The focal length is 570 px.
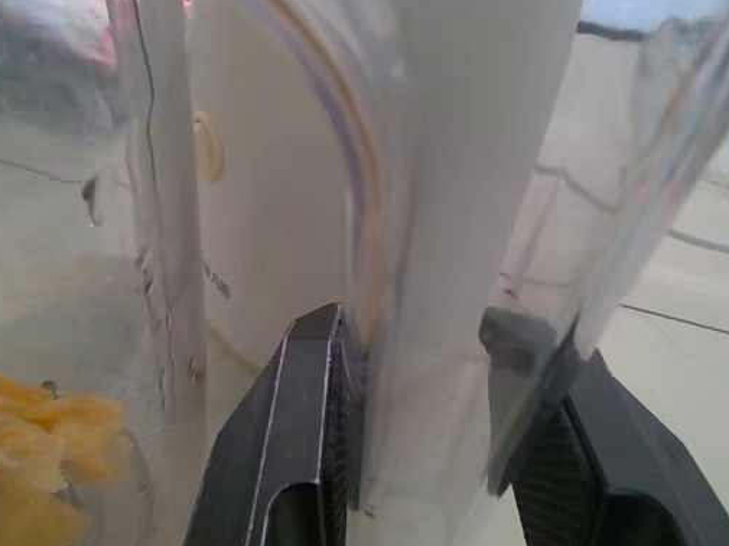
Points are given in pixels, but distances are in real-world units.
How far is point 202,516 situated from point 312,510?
0.037ft

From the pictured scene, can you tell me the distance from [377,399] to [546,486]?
2.3 centimetres

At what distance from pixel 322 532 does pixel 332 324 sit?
2.8cm

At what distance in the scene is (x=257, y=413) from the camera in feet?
0.21

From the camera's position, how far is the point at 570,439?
0.215 feet

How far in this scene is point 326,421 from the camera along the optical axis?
0.214 feet

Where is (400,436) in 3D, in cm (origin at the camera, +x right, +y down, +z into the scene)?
(0.5, 2.3, 8.0)

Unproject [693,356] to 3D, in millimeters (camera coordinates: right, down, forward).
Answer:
(145, 37, 264)

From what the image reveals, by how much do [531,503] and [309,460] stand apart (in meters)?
0.03

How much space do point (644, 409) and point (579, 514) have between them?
0.02 meters

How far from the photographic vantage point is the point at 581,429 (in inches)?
2.63

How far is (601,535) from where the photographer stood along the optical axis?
6.3 cm

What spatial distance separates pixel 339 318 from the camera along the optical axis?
0.270ft

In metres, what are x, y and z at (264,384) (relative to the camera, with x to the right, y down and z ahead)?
(-0.012, 0.014, 0.069)

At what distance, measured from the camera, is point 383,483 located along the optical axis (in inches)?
3.45

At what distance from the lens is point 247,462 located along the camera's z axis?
0.199 ft

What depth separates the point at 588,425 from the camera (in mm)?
67
